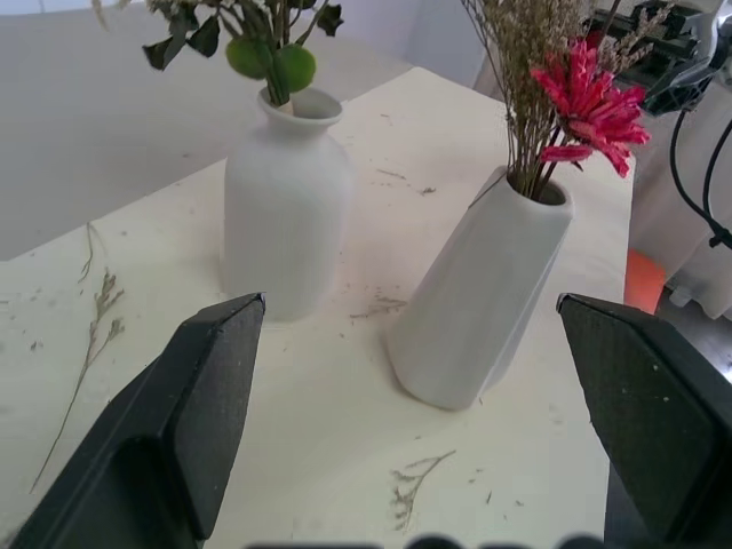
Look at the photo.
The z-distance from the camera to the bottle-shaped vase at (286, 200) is 24.0cm.
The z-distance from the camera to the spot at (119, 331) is 26.8cm.
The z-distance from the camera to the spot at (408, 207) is 43.6cm.
